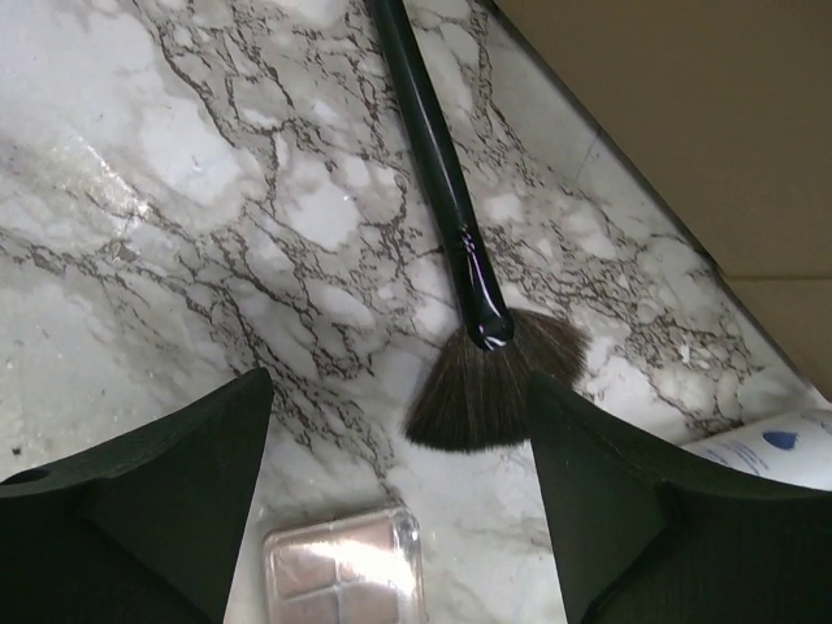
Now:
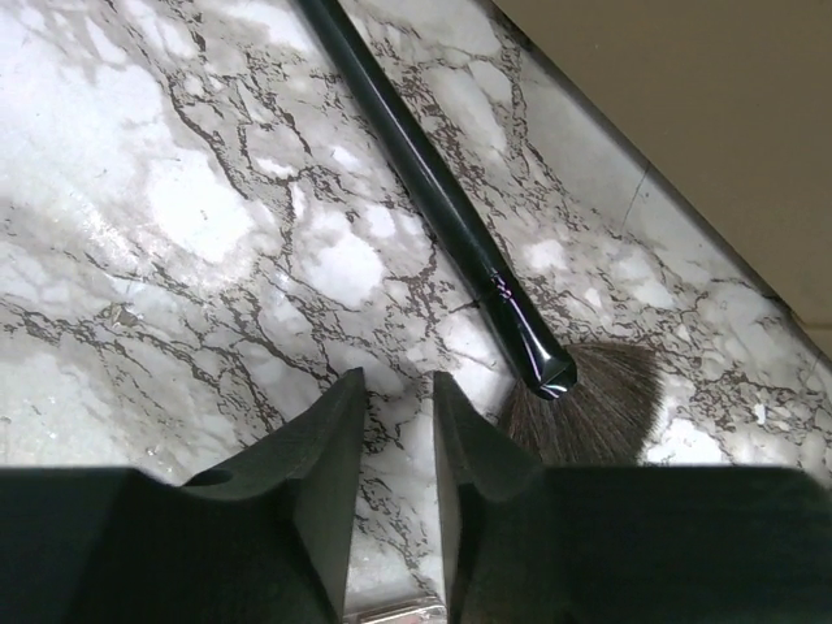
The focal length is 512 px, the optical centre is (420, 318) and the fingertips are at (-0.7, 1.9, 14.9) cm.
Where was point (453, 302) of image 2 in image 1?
[421, 247]
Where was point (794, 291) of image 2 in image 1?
[719, 247]
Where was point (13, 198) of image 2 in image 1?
[15, 138]
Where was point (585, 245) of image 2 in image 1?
[540, 199]
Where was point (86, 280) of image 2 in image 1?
[87, 217]
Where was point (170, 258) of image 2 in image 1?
[165, 199]
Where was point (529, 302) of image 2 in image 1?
[486, 252]
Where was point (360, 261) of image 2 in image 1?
[338, 208]
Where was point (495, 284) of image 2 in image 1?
[461, 236]
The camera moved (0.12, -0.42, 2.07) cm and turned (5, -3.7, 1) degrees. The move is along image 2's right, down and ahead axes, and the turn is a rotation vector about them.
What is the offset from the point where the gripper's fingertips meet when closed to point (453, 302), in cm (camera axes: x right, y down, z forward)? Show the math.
Match in image 1: (421, 247)
Lens distortion: small
Corrected for the turn = (421, 247) rotated by (-5, 3.7, -1) degrees = (453, 292)
Parallax in y = 292 - 302 = -10 px
Pixels from centre = 292 - 318 = -26 px
Depth = (focal length * move down - pixels from centre * move ahead) / parallax = (512 * (-0.42) - (-26) * 2.07) / (-10) = (-215.04 - (-53.82)) / (-10) = -161.22 / (-10) = 16.1 cm
Right of the camera = (x - centre x) * depth / focal length = (453 - 420) * 16.1 / 512 = 1.0 cm
Down from the camera = (y - centre y) * depth / focal length = (302 - 318) * 16.1 / 512 = -0.5 cm
Offset = (right, down, depth) - fingertips = (1.0, -0.5, 16.1) - (-0.7, 1.9, 14.9) = (1.7, -2.4, 1.2) cm
Would the fingertips close on that exact spot? no
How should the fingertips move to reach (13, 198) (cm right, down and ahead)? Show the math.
Match in image 1: (15, 138)
Lens distortion: small
Corrected for the turn = (15, 138) rotated by (-5, 3.7, -1) degrees = (73, 200)
Parallax in x = 73 - 13 = 60 px
Pixels from centre = 73 - 420 = -347 px
Depth = (focal length * move right - pixels from centre * move ahead) / parallax = (512 * 0.12 - (-347) * 2.07) / 60 = (61.44 - (-718.29)) / 60 = 779.73 / 60 = 13.0 cm
Right of the camera ≈ -10.5 cm
Down from the camera ≈ -3.1 cm
Offset = (right, down, depth) - fingertips = (-10.5, -3.1, 13.0) - (-0.7, 1.9, 14.9) = (-9.8, -5.0, -1.9) cm
Would the fingertips close on that exact spot? no
